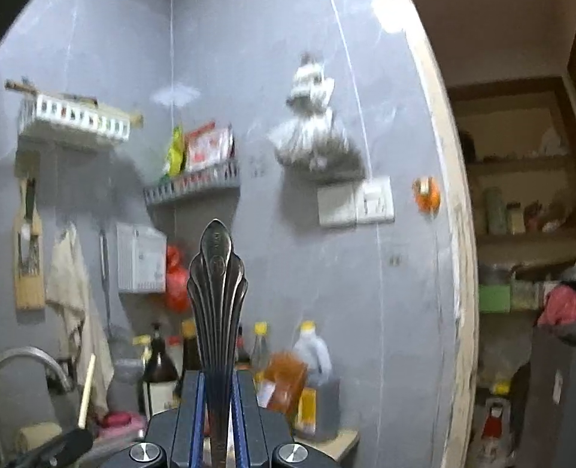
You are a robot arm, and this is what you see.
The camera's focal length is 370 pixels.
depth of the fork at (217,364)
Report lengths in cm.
10.9 cm
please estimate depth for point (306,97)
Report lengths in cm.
78.1 cm
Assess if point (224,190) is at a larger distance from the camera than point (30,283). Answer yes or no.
Yes
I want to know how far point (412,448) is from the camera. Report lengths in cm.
68.0 cm
